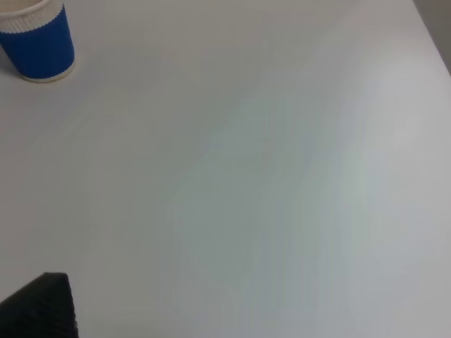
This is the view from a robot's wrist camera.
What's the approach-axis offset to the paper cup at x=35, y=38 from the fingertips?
~38.4 cm
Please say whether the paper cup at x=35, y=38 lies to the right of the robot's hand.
No
